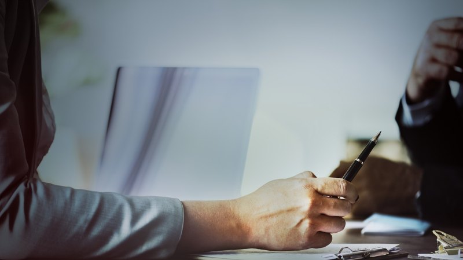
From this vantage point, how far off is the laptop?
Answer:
Approximately 1152 mm.
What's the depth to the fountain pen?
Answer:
Depth: 728 mm.
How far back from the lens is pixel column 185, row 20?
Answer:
1175 mm from the camera.
